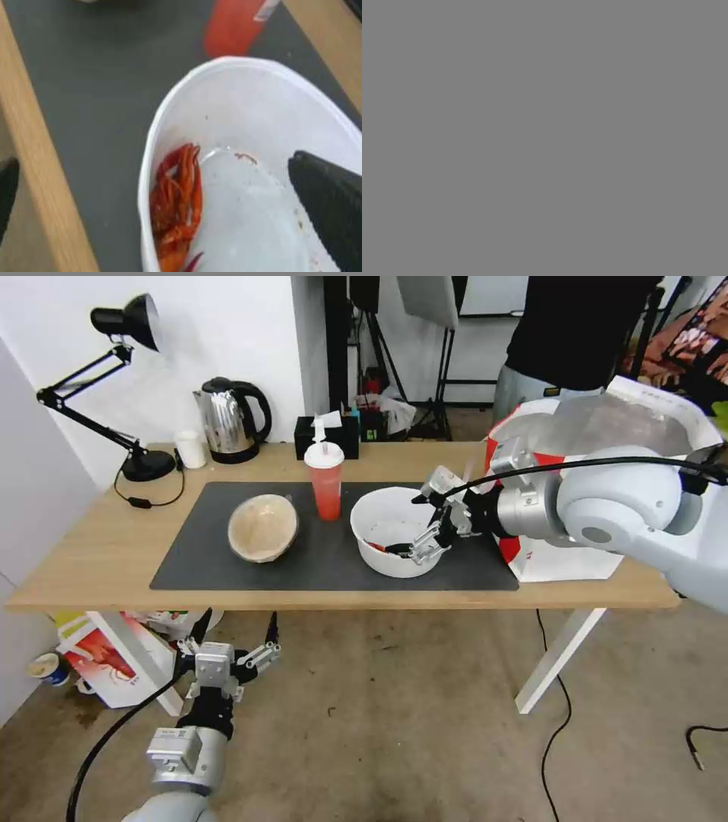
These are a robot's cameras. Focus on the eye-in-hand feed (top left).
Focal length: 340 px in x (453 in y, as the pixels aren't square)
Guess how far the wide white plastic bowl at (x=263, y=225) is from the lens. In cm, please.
It's about 37.9 centimetres away.
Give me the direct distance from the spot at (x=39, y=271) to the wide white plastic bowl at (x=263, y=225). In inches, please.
Best guess: 34.2 inches.
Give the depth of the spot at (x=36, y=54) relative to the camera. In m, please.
Its depth is about 0.358 metres.
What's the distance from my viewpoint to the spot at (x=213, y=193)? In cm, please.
37.1 centimetres.
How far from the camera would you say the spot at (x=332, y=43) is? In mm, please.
About 558 millimetres.
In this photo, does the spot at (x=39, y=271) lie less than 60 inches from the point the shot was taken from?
yep
